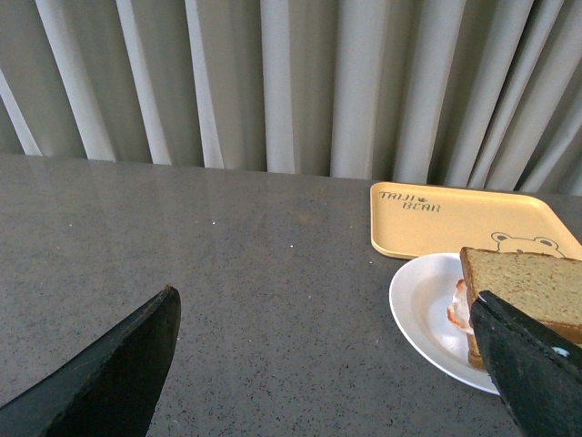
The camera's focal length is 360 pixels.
If this photo were mirrored horizontally, on which side of the sandwich would the gripper appear, right or left?
Answer: Right.
Would a rule saying the gripper must be to the right of the sandwich, in the camera's view, be satisfied?
Answer: No.
Hit the plate at x=423, y=284 sideways toward the nearest side edge of the frame. Which way is that, right or left?
Answer: Right.
